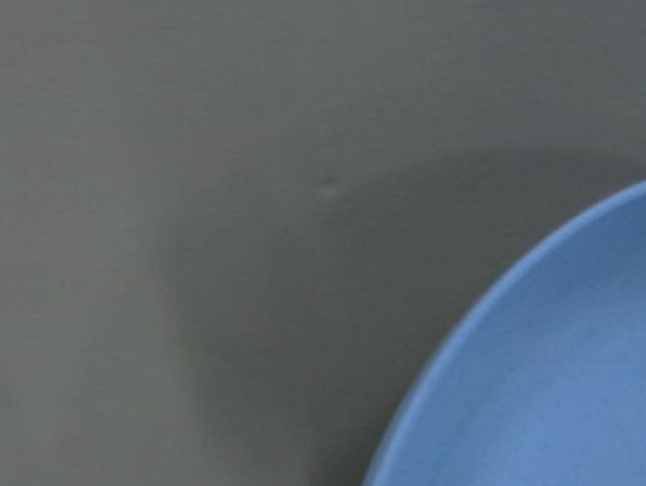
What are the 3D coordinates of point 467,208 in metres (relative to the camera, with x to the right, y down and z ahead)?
(0.036, -0.008, 0.196)

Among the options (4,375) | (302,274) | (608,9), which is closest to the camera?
(4,375)

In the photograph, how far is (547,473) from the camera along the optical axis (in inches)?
7.16

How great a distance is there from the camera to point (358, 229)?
0.19m

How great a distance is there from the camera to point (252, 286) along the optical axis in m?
0.18

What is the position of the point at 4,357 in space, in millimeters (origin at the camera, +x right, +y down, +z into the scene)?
(-69, 25, 162)

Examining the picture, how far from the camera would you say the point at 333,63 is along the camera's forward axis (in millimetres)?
189

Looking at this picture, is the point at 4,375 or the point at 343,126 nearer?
the point at 4,375

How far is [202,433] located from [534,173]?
106 mm

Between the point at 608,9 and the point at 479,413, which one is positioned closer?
the point at 479,413

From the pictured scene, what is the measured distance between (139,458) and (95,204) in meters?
0.06

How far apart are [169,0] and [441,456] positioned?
0.397 ft

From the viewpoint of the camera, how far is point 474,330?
17.9cm

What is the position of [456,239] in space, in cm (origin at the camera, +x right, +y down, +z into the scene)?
(3.3, -0.1, 19.5)

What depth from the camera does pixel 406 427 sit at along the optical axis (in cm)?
17.3

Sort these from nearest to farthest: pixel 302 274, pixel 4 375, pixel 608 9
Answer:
pixel 4 375
pixel 302 274
pixel 608 9

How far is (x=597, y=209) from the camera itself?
18.3cm

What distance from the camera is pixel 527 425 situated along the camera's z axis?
0.597 ft

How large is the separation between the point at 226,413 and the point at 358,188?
62mm

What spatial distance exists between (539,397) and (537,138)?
66mm

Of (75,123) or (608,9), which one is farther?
(608,9)

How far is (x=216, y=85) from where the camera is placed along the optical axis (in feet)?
0.59

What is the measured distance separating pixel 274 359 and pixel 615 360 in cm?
8.2
